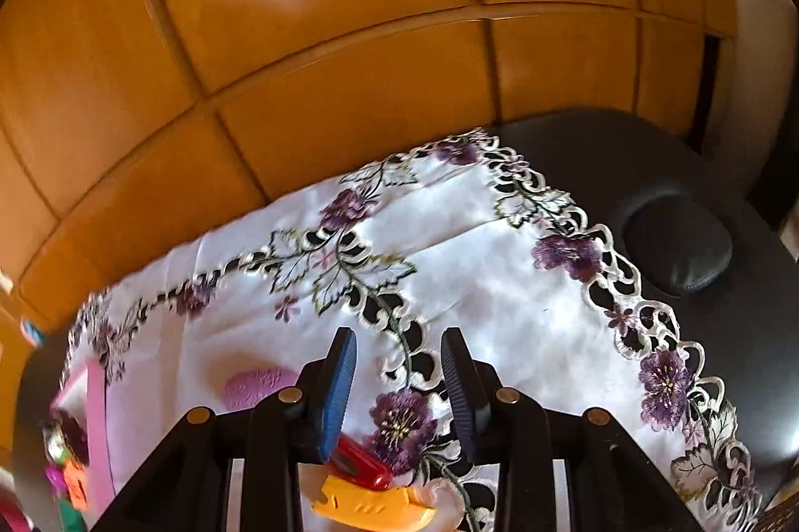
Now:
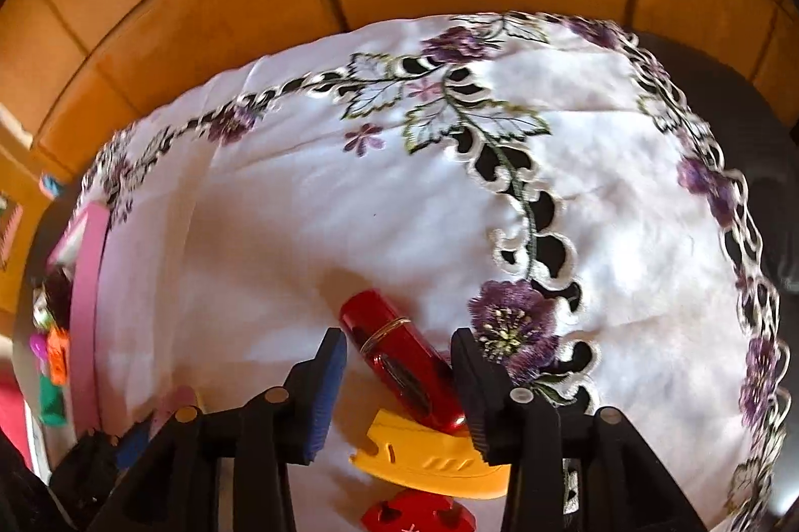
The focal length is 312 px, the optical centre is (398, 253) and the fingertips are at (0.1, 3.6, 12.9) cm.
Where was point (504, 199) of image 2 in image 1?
[385, 335]
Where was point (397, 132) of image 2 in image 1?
[309, 300]
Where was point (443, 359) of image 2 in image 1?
[361, 446]
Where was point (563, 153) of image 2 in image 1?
[427, 284]
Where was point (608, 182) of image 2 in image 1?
[465, 295]
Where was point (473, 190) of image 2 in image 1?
[363, 333]
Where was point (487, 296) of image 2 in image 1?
[380, 404]
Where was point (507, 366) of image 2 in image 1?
[403, 447]
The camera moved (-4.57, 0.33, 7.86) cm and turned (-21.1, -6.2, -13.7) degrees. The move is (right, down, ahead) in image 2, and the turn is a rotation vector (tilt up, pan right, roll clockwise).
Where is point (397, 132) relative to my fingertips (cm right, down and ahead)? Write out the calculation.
Same point in image 1: (309, 300)
Lens distortion: too large to triangulate
Depth: about 19.2 cm
Right of the camera: about 0.0 cm
Down from the camera: about -7.8 cm
From the fingertips = (right, down, depth) - fingertips = (0.0, -7.8, 19.2) - (0.1, 3.6, 12.9) = (-0.1, -11.4, 6.3) cm
If I closed now, would that point be between the fingertips? no
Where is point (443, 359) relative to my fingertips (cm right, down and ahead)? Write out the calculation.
Same point in image 1: (361, 446)
Lens distortion: too large to triangulate
Depth: about 11.9 cm
Right of the camera: about 1.8 cm
Down from the camera: about 4.2 cm
From the fingertips = (right, down, depth) - fingertips = (1.8, 4.2, 11.9) - (0.1, 3.6, 12.9) = (1.7, 0.6, -1.0) cm
If I closed now, would that point be between the fingertips? yes
